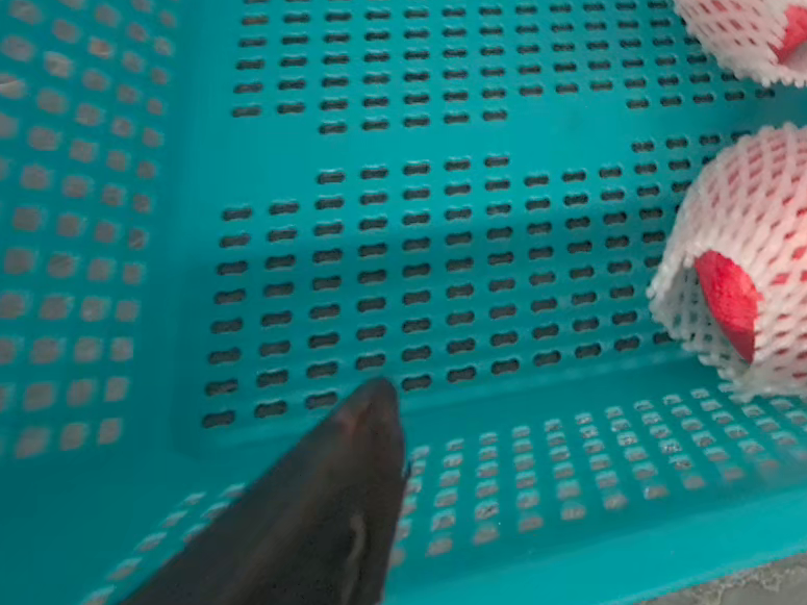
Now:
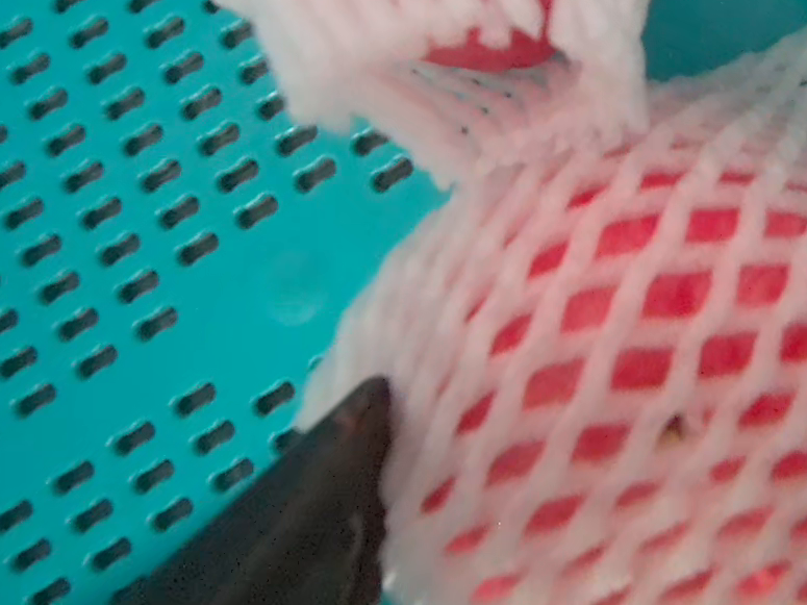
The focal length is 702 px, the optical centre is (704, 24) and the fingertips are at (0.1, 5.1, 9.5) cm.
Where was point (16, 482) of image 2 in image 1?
[385, 155]
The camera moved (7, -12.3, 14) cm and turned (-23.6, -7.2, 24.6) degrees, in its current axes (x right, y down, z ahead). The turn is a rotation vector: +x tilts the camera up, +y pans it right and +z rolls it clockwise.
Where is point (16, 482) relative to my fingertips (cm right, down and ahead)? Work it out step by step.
In image 1: (385, 155)
Lens distortion: small
Corrected for the turn = (385, 155) rotated by (23.6, 7.2, -24.6) degrees = (508, -33)
Shift in y = -33 - 482 = -515 px
Pixels from centre = -33 - 24 = -57 px
Depth = (focal length · move down - pixels from centre · move ahead) / shift = (702 · (-12.3) - (-57) · 14) / (-515) = (-8634.6 - (-798)) / (-515) = -7836.6 / (-515) = 15.2 cm
Right of the camera ≈ -15.0 cm
Down from the camera ≈ 9.3 cm
From the fingertips = (right, down, depth) - fingertips = (-15.0, 9.3, 15.2) - (0.1, 5.1, 9.5) = (-15.1, 4.2, 5.7) cm
Between the fingers? no
